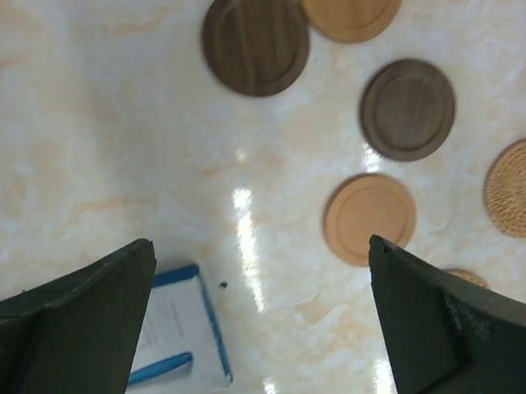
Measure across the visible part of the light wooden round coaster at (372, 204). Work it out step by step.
True span ≈ 9.0 cm
Edge pixels: (326, 239), (410, 195)
Span in pixels = √((410 − 326)² + (239 − 195)²) = 95 px
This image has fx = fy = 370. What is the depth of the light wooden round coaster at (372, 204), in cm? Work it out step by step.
Depth = focal length × true span ÷ span in pixels = 370 × 9.0 ÷ 95 = 35.1 cm
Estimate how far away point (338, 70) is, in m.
0.319
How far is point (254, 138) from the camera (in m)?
0.323
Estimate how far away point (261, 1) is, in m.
0.295
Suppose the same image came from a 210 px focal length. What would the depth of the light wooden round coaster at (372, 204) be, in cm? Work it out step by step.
Depth = focal length × true span ÷ span in pixels = 210 × 9.0 ÷ 95 = 19.9 cm
